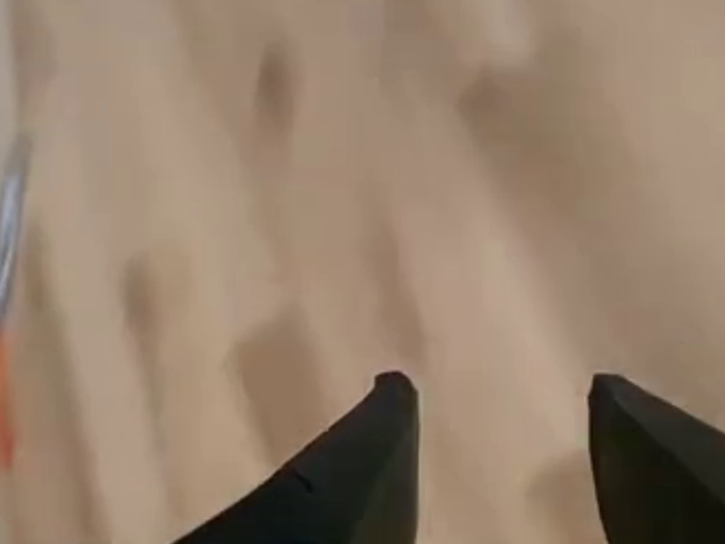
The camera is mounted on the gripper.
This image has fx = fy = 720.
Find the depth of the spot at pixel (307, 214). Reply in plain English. Measured from the camera, the spot at pixel (307, 214) is 30.9 centimeters away.
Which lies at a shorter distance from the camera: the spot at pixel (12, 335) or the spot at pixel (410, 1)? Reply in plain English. Of the two, the spot at pixel (12, 335) and the spot at pixel (410, 1), the one nearest the camera is the spot at pixel (410, 1).
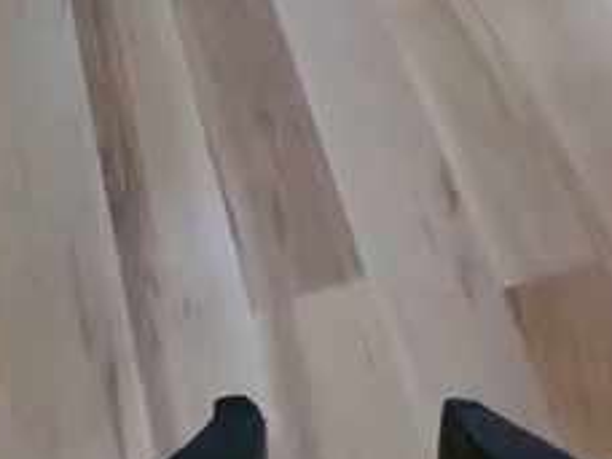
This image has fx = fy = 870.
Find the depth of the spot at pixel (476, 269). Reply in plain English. Measured from the camera, the spot at pixel (476, 269) is 31.8 centimeters away.
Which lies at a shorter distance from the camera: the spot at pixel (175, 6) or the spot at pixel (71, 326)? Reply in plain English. Of the two, the spot at pixel (175, 6) and the spot at pixel (71, 326), the one nearest the camera is the spot at pixel (71, 326).
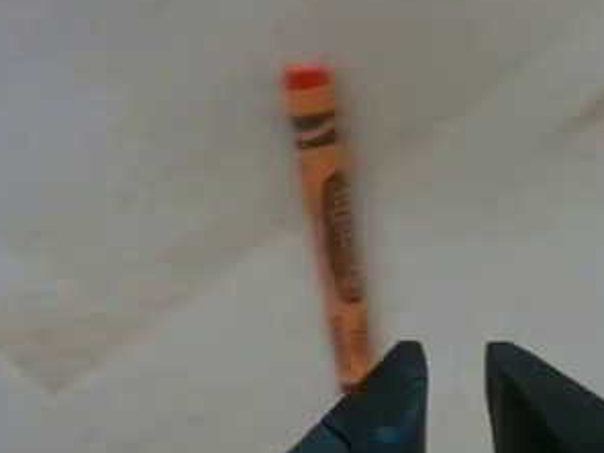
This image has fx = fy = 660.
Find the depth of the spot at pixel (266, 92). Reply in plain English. Measured from the camera, the spot at pixel (266, 92) is 13.2 centimeters away.
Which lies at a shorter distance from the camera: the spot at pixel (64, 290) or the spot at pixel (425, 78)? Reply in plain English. Of the two, the spot at pixel (64, 290) and the spot at pixel (425, 78), the one nearest the camera is the spot at pixel (425, 78).
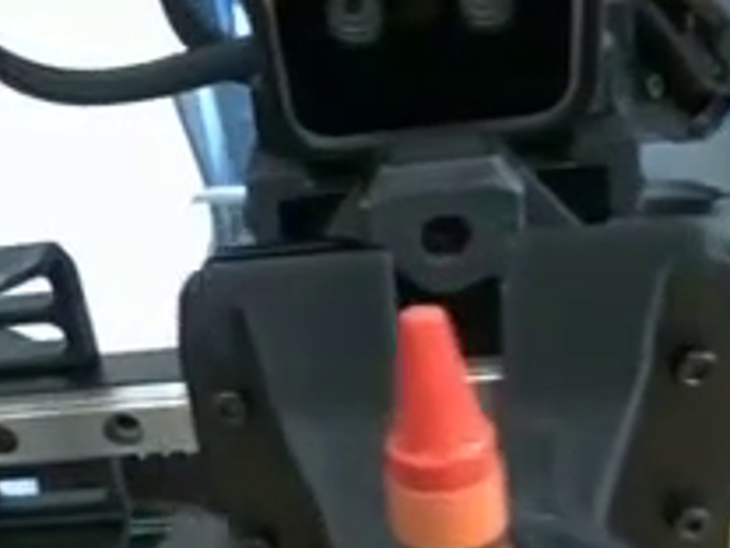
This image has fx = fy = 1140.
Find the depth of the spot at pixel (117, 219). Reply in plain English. Measured from the camera, the spot at pixel (117, 219) is 359.8 centimeters away.
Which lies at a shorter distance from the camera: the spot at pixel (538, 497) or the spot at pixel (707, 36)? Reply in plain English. Of the two, the spot at pixel (538, 497) and the spot at pixel (707, 36), the one nearest the camera is the spot at pixel (538, 497).
